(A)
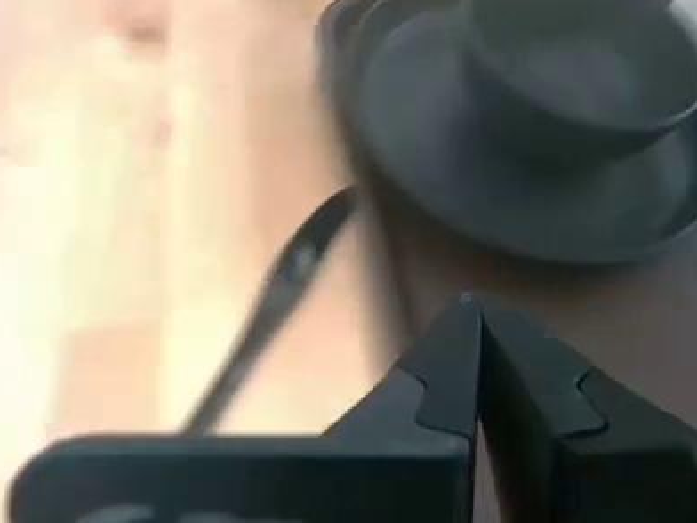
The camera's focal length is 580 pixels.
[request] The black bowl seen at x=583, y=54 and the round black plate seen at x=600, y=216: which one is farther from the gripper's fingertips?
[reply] the black bowl
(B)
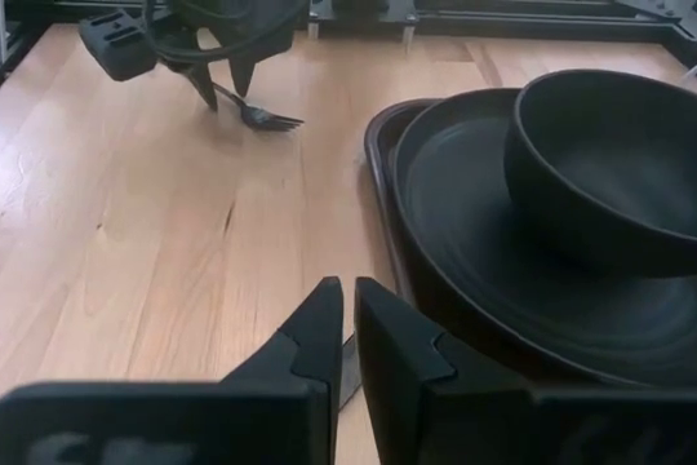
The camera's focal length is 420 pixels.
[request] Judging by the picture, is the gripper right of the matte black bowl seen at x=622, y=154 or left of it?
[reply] left
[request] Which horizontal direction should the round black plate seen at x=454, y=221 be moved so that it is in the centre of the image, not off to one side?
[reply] left
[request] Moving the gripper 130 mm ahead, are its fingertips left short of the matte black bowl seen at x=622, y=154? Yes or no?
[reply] yes
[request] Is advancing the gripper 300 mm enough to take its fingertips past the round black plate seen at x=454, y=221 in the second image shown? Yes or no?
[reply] yes
